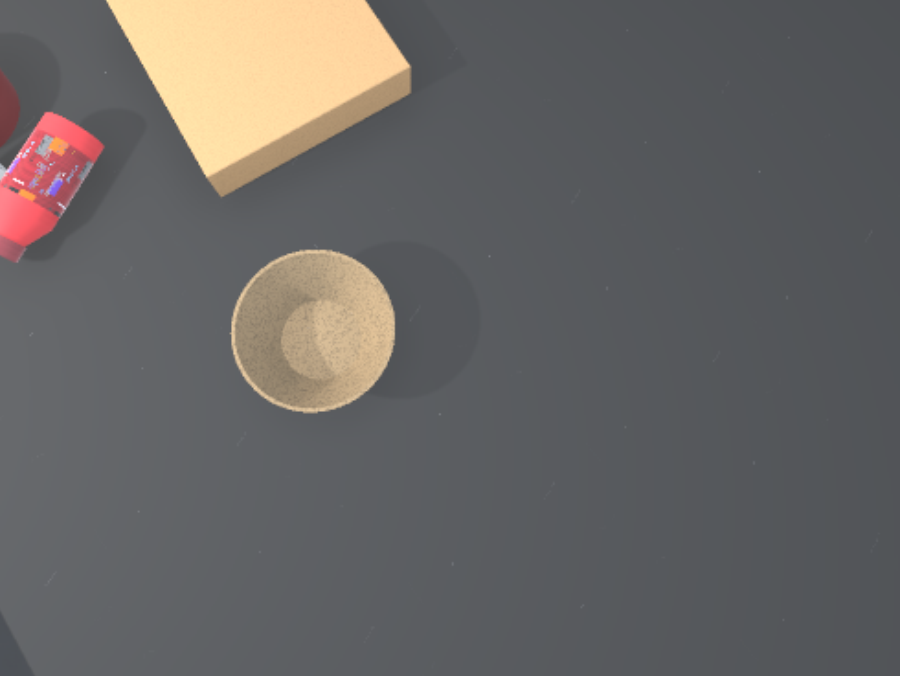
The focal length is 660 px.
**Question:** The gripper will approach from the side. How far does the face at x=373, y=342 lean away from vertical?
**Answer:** 27°

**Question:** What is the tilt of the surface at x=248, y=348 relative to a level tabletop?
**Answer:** 64°

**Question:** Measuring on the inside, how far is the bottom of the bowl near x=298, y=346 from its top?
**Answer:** 1.8 inches

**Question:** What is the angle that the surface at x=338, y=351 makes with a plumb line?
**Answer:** 90°

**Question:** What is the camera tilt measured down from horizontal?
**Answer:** 80°

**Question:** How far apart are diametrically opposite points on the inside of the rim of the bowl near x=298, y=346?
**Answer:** 4.1 inches

